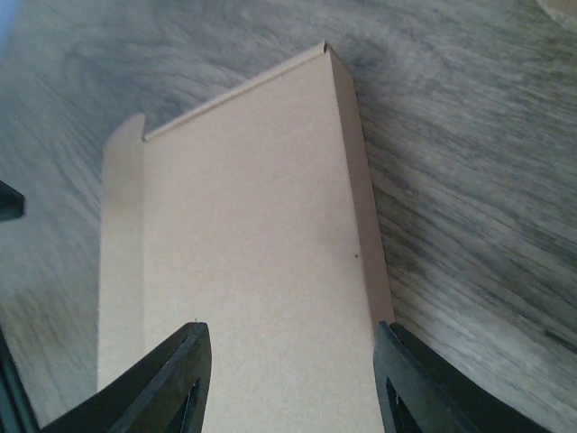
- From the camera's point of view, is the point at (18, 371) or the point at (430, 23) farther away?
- The point at (18, 371) sits farther back.
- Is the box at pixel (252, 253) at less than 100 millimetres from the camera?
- no
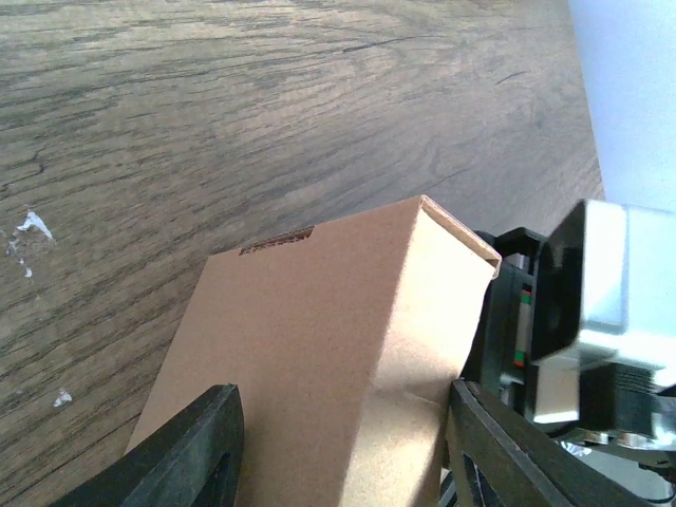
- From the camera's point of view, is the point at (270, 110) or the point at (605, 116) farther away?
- The point at (605, 116) sits farther back.
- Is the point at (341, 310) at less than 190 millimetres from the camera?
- yes
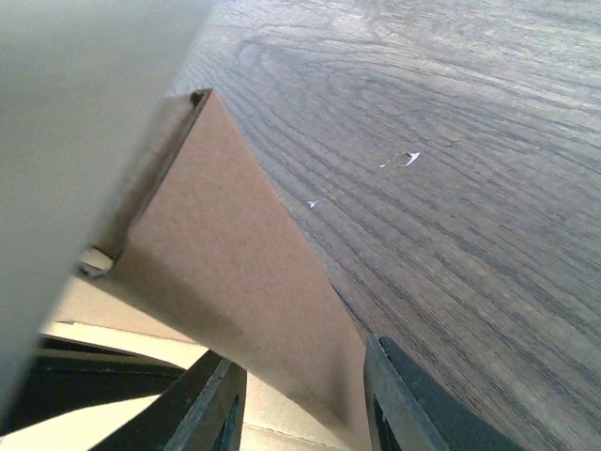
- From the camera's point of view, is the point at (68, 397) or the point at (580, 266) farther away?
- The point at (580, 266) sits farther back.
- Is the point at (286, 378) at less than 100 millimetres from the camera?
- yes
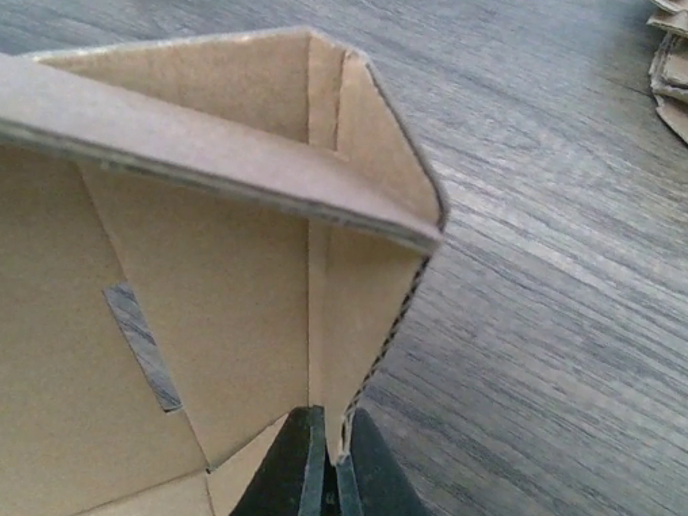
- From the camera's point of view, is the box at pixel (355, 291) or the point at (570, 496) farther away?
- The point at (570, 496) sits farther back.
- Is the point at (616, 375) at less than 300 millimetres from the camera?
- yes
